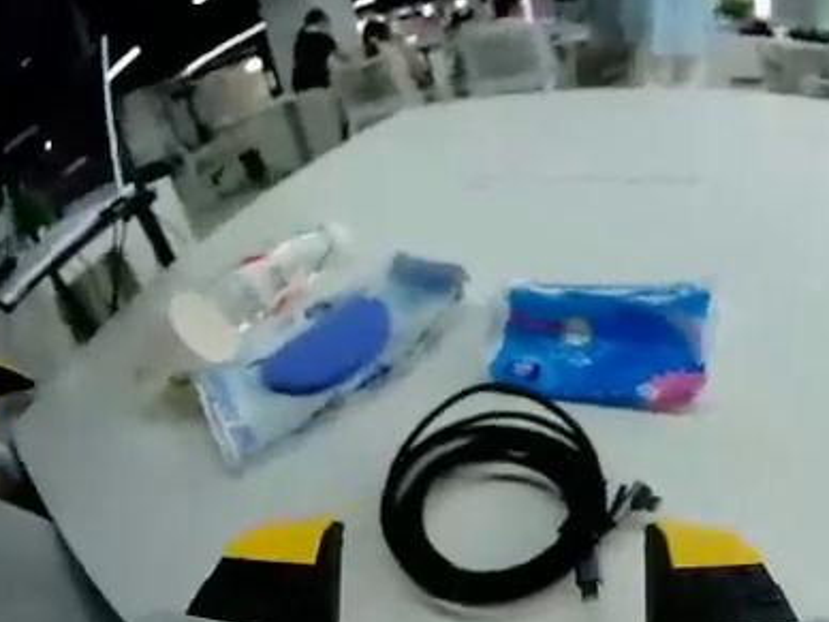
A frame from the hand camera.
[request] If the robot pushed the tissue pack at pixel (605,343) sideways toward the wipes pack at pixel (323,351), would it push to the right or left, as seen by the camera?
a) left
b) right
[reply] a
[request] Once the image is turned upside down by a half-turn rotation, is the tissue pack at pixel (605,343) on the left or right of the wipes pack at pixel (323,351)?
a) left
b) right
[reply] a
